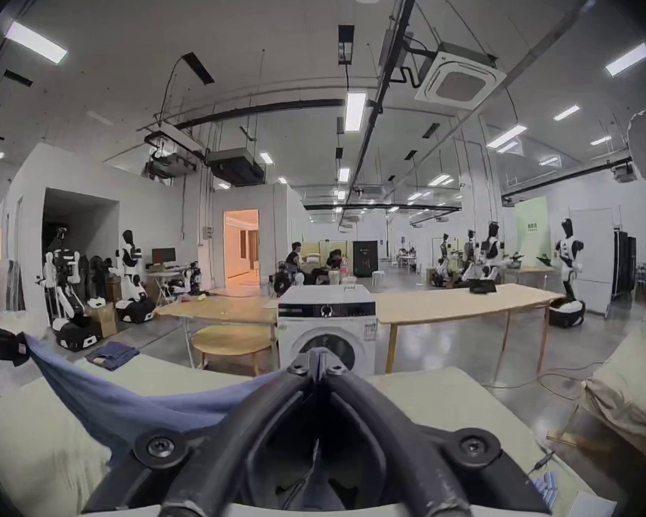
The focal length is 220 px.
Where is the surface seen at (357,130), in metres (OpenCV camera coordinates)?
(0.683, -2.463, 3.843)

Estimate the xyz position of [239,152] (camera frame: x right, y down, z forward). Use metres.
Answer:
(-1.949, -2.507, 4.654)

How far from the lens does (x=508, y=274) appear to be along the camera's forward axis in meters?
3.421

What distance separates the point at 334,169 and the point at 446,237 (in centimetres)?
488.3

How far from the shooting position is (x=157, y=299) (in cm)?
381.3

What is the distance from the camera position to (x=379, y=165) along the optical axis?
8.476 meters

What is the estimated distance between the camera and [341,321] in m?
1.250

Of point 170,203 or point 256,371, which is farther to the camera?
point 170,203

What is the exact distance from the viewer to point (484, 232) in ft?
16.788

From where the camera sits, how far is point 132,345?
197.5 cm

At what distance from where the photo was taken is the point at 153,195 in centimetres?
450.9

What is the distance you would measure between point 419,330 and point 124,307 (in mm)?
4585

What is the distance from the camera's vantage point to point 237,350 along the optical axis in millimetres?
1452

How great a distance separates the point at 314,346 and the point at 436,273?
564.1 cm

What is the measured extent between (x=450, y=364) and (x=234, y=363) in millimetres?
2186

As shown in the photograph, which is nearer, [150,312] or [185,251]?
[150,312]

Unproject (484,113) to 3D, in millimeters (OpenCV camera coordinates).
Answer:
(4976, -4375, 4705)

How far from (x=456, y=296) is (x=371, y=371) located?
0.961 meters

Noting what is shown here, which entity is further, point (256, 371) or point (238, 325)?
point (238, 325)

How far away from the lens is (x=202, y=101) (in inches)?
152.52

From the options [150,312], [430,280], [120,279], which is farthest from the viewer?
[430,280]

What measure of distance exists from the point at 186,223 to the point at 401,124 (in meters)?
7.230

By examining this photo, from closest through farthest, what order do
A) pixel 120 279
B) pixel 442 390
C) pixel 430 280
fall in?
pixel 442 390 → pixel 120 279 → pixel 430 280
